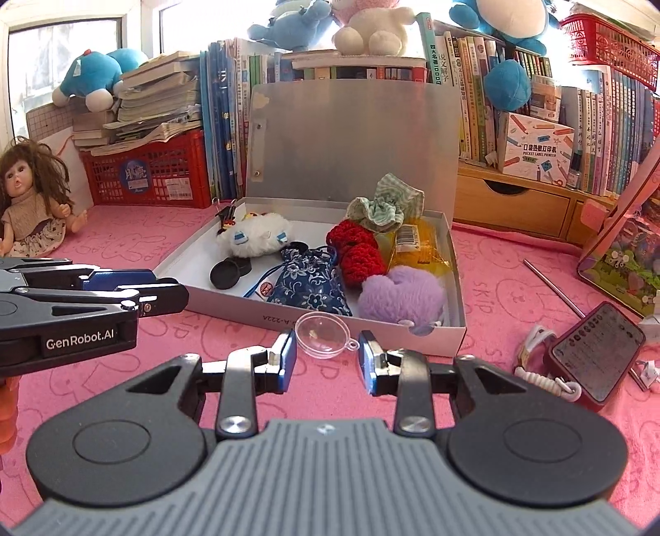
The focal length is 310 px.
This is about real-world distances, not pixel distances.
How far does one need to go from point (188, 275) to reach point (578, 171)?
0.572m

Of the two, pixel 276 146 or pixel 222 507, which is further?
pixel 276 146

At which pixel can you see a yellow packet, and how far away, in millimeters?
[417, 245], 292 millimeters

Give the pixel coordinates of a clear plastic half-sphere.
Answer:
[324,334]

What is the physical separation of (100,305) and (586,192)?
598 millimetres

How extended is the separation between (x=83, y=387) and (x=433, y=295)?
322 mm

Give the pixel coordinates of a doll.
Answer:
(29, 202)

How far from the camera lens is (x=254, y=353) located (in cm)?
9.5

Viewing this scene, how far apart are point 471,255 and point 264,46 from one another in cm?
46.9

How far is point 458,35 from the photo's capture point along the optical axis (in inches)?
14.00

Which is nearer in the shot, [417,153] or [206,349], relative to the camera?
[206,349]

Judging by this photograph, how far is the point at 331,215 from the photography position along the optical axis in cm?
43.4

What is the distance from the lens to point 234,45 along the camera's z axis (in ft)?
1.254

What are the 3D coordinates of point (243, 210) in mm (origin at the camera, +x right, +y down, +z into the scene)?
(-127, -80, 452)

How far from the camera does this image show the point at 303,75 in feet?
1.388

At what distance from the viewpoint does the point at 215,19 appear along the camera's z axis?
552mm

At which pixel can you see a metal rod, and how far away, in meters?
(553, 287), 0.299 meters

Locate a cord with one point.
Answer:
(548, 382)

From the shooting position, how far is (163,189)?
1.715 feet

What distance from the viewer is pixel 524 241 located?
0.386 meters

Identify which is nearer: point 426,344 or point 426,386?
point 426,386

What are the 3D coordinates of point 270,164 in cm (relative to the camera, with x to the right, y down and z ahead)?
(-8.6, -14.9, 44.7)
